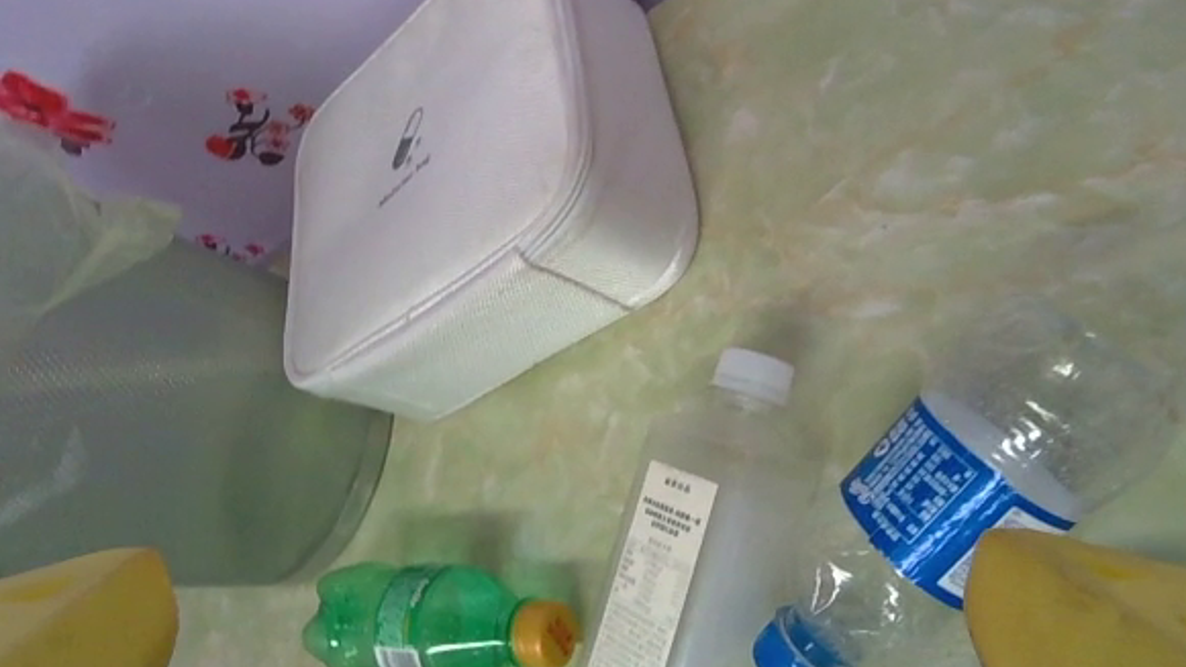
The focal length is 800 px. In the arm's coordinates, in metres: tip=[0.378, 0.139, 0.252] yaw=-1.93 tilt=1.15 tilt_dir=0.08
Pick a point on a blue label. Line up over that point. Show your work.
Blue label: pixel (921, 492)
Spot straight below the gripper: (1112, 664)
Error right in the picture ≈ -0.020 m
Error up in the picture ≈ 0.046 m
Picture right, in the arm's axes = (cos(yaw), sin(yaw)) = (cos(-1.93), sin(-1.93)) = (-0.352, -0.936)
Picture up, in the arm's axes = (-sin(yaw), cos(yaw)) = (0.936, -0.352)
Move = error right × picture right + error up × picture up = -0.020 × (-0.352, -0.936) + 0.046 × (0.936, -0.352) = (0.050, 0.003) m
New position = tip + move = (0.378, 0.139) + (0.050, 0.003) = (0.428, 0.142) m
Length of the move = √(0.050² + 0.003²) = 0.050 m
Lined up before the move (within 0.02 m)? 0.050 ≥ 0.02, so no
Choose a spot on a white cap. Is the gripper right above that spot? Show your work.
White cap: pixel (744, 370)
Spot straight below the gripper: (1112, 664)
Error right in the picture ≈ -0.083 m
Error up in the picture ≈ 0.111 m
Picture right, in the arm's axes = (cos(yaw), sin(yaw)) = (cos(-1.93), sin(-1.93)) = (-0.352, -0.936)
Picture up, in the arm's axes = (-sin(yaw), cos(yaw)) = (0.936, -0.352)
Move = error right × picture right + error up × picture up = -0.083 × (-0.352, -0.936) + 0.111 × (0.936, -0.352) = (0.133, 0.039) m
New position = tip + move = (0.378, 0.139) + (0.133, 0.039) = (0.511, 0.178) m
Length of the move = √(0.133² + 0.039²) = 0.139 m
Lined up (within 0.02 m)? 0.139 ≥ 0.02, so no
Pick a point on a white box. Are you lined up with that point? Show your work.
White box: pixel (495, 204)
Spot straight below the gripper: (1112, 664)
Error right in the picture ≈ -0.170 m
Error up in the picture ≈ 0.208 m
Picture right, in the arm's axes = (cos(yaw), sin(yaw)) = (cos(-1.93), sin(-1.93)) = (-0.352, -0.936)
Picture up, in the arm's axes = (-sin(yaw), cos(yaw)) = (0.936, -0.352)
Move = error right × picture right + error up × picture up = -0.170 × (-0.352, -0.936) + 0.208 × (0.936, -0.352) = (0.255, 0.086) m
New position = tip + move = (0.378, 0.139) + (0.255, 0.086) = (0.633, 0.225) m
Length of the move = √(0.255² + 0.086²) = 0.269 m
Lined up (within 0.02 m)? 0.269 ≥ 0.02, so no
